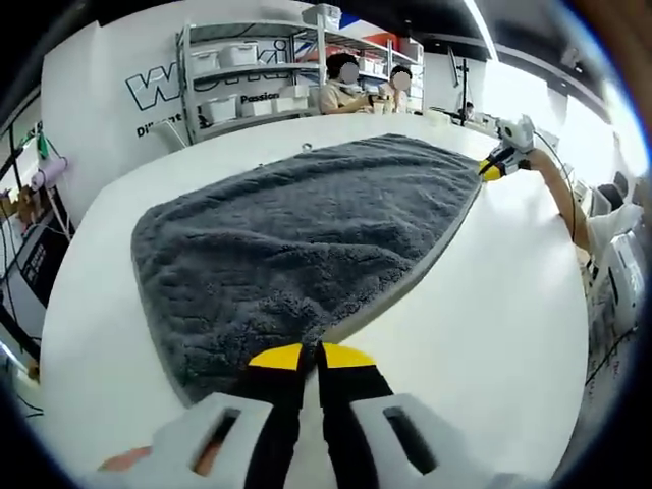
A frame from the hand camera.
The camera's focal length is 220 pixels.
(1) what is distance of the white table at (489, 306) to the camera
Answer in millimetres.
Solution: 132 mm
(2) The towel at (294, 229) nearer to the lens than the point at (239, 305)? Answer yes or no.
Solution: No
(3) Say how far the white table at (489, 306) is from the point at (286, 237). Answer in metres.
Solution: 0.189 m
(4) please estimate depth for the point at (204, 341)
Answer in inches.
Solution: 4.4 in
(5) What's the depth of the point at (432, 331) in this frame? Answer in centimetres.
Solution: 12.5 cm
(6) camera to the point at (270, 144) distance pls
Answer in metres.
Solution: 0.533 m
